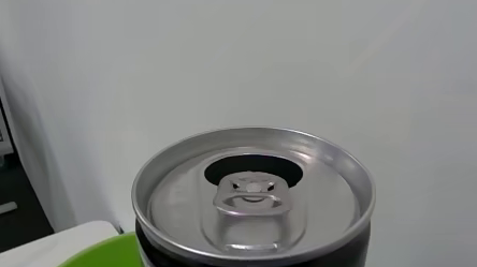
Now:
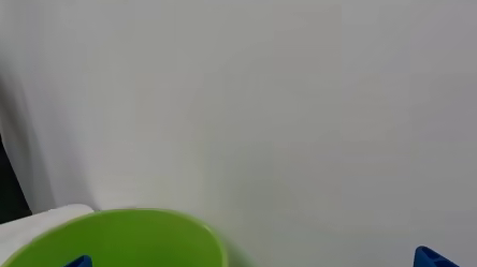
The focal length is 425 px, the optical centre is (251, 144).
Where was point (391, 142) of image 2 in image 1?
[432, 158]
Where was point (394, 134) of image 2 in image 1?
[435, 150]
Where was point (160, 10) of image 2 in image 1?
[172, 25]
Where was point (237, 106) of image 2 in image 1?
[259, 122]
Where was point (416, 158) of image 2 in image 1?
[461, 174]
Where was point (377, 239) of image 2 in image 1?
[420, 259]
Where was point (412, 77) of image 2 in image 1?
[452, 90]
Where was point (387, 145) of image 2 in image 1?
[427, 161]
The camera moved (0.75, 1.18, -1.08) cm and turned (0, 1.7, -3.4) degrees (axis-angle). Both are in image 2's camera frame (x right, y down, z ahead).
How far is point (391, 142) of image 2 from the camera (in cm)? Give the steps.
Same point in image 1: (432, 158)
Lens distortion: small
Without the rotation = (432, 158) rotated by (0, -1.7, 3.4) degrees = (416, 168)
Shift in y = 168 - 142 = 26 px
Pixels from centre = 168 - 144 = 24 px
Depth = (focal length × move down - pixels from centre × move ahead) / shift = (425 × 1.18 - 24 × (-1.08)) / 26 = (501.5 - (-25.92)) / 26 = 527.42 / 26 = 20.3 cm
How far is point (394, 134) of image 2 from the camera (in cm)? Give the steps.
Same point in image 1: (435, 150)
Lens distortion: small
Without the rotation = (435, 150) rotated by (0, -1.7, 3.4) degrees = (420, 160)
Shift in x = 420 - 394 = 26 px
Pixels from centre = 420 - 251 = 169 px
Depth = (focal length × move right - pixels from centre × move ahead) / shift = (425 × 0.75 - 169 × (-1.08)) / 26 = (318.75 - (-182.52)) / 26 = 501.27 / 26 = 19.3 cm
